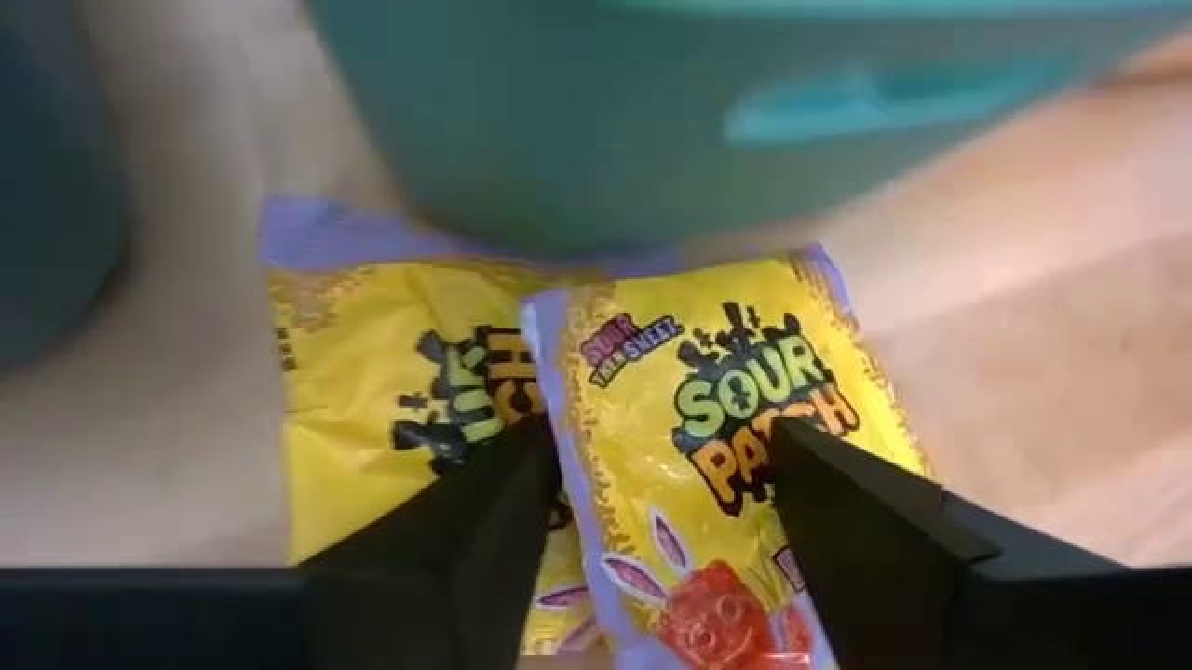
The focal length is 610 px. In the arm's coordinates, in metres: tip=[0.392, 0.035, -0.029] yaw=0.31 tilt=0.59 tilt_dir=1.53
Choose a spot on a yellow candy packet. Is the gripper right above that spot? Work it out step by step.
Yellow candy packet: at (690, 354)
Going straight down, the gripper lands at: (656, 446)
Offset right in the image ≈ -0.001 m
Offset up in the image ≈ 0.012 m
Image right, in the arm's axes = (cos(yaw), sin(yaw)) = (cos(0.31), sin(0.31)) = (0.952, 0.305)
Image up, in the arm's axes = (-sin(yaw), cos(yaw)) = (-0.305, 0.952)
Move = offset right × image right + offset up × image up = -0.001 × (0.952, 0.305) + 0.012 × (-0.305, 0.952) = (-0.005, 0.011) m
Target = tip + move = (0.392, 0.035) + (-0.005, 0.011) = (0.387, 0.046) m
Distance to move = √((-0.005)² + 0.011²) = 0.012 m
Lined up (within 0.02 m)? 0.012 < 0.02, so yes
